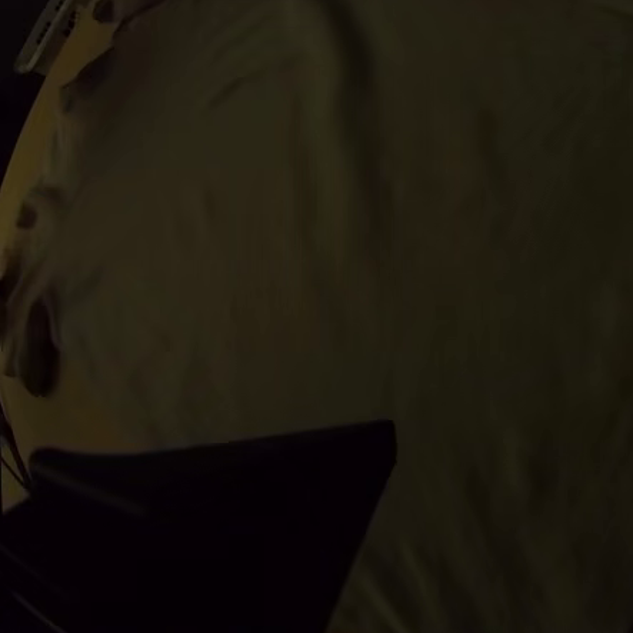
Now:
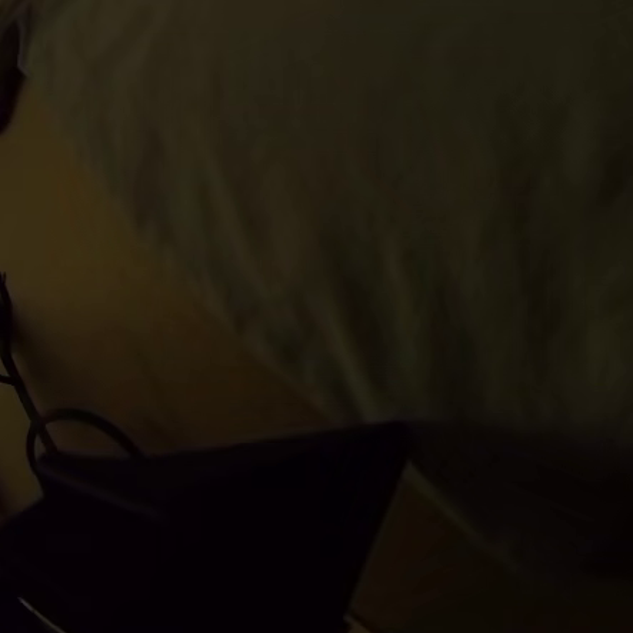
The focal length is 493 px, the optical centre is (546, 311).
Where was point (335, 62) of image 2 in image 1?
[329, 407]
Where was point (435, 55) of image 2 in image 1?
[398, 402]
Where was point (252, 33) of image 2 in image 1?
[260, 376]
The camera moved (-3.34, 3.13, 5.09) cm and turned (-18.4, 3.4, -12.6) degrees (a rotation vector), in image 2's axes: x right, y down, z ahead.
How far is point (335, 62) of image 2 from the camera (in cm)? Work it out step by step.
In image 1: (329, 407)
Lens distortion: too large to triangulate
Estimated depth ≈ 11.4 cm
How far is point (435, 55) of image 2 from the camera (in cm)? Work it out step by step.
In image 1: (398, 402)
Lens distortion: too large to triangulate
Estimated depth ≈ 11.0 cm
